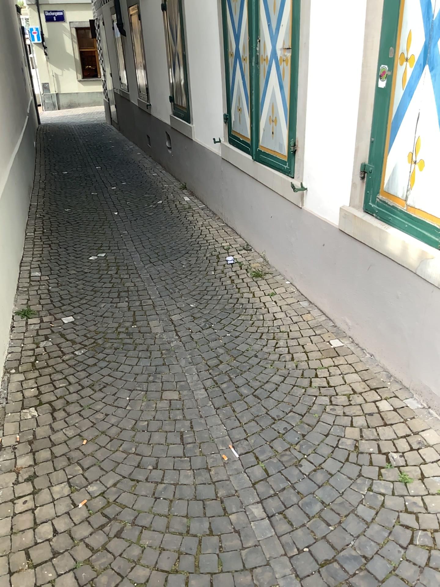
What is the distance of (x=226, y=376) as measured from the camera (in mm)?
2840

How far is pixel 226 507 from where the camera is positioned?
6.58ft

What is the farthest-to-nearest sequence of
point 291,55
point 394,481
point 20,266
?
point 20,266 → point 291,55 → point 394,481

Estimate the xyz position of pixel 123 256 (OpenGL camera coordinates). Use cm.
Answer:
(-90, 28, -458)

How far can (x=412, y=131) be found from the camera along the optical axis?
2225 millimetres

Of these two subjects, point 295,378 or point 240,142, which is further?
point 240,142

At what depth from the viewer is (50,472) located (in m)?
2.14

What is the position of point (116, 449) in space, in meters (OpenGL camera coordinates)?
(-0.48, -0.76, -2.28)

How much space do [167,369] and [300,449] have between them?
0.98m

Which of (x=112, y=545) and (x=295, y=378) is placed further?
(x=295, y=378)

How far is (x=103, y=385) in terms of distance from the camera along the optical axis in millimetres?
2740

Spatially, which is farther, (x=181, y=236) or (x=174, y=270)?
(x=181, y=236)

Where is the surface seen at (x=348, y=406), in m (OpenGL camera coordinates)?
(0.66, -0.61, -2.50)

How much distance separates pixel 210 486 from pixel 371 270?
1451mm

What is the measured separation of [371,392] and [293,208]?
154cm

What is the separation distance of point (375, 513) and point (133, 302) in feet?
7.70

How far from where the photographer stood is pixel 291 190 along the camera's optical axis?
11.7 ft

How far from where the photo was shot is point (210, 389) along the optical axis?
8.97 feet

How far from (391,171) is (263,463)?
154 centimetres

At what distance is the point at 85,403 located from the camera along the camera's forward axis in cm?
258

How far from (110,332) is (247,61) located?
7.93 feet

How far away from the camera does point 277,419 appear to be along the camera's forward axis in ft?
8.09

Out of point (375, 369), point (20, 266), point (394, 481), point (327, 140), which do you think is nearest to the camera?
point (394, 481)
